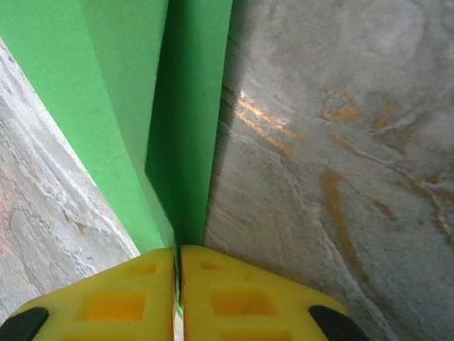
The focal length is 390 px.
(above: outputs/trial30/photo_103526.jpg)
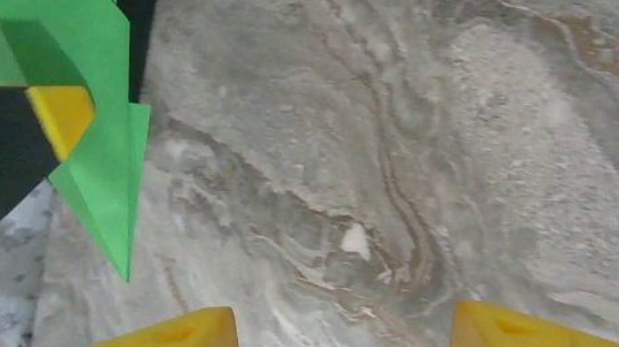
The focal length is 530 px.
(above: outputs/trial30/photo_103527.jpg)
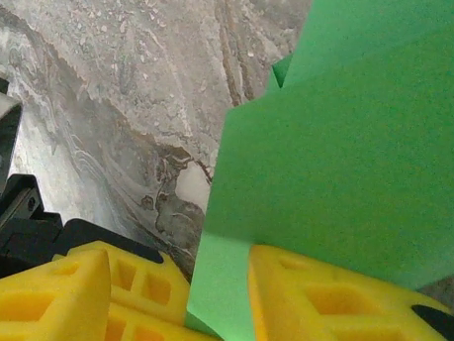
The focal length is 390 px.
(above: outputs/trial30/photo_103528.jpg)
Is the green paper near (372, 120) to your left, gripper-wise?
no

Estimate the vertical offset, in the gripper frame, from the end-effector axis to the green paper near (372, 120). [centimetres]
up 4.3 centimetres

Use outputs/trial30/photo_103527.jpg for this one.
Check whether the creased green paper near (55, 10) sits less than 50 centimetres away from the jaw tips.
yes

